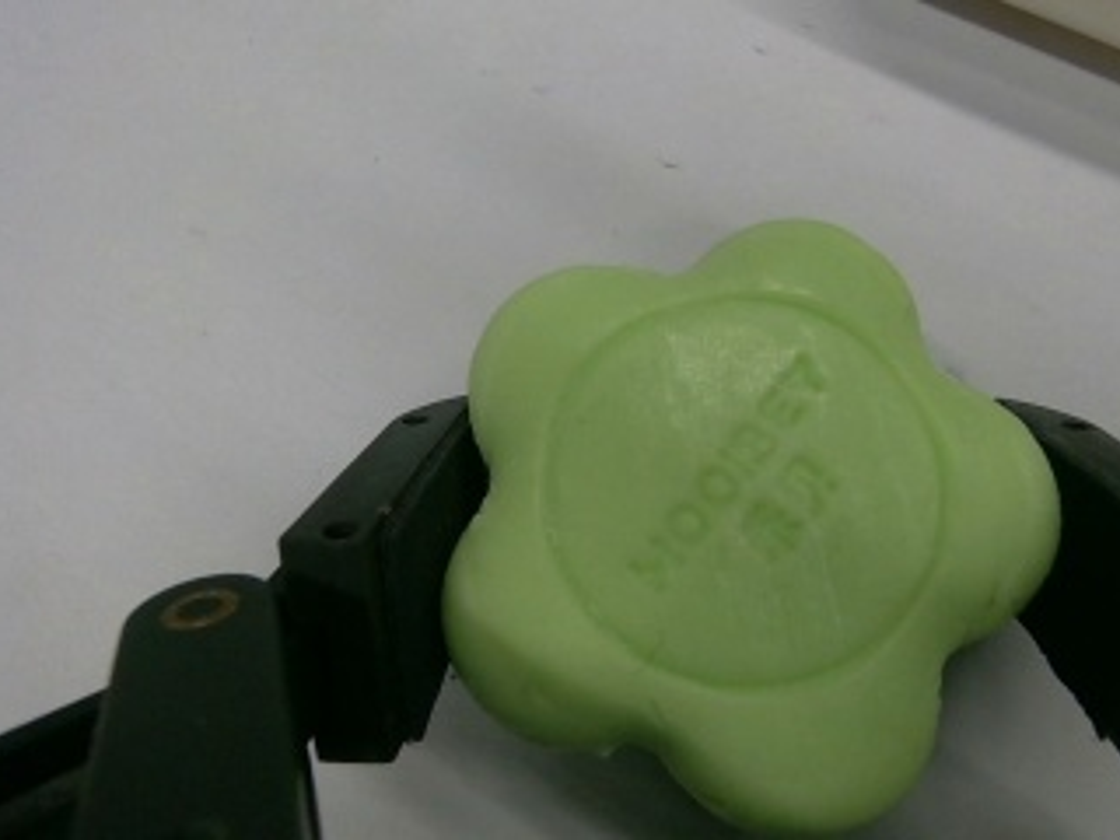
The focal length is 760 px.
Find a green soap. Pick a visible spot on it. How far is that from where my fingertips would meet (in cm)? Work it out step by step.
Where the fingertips would meet: pixel (726, 478), depth ≈ 11.2 cm
Green soap: pixel (768, 519), depth ≈ 6.5 cm
Ahead = object depth - fingertip depth = 6.5 - 11.2 = -4.7 cm
Right of the fingertips ≈ 0.0 cm
Down from the fingertips ≈ 0.0 cm
Total distance = √(ahead² + right² + down²) = √((-4.7)² + 0.0² + 0.0²) = 4.7 cm
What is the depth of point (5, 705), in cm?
10.0
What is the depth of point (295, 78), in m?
0.128
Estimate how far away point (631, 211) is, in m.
0.120
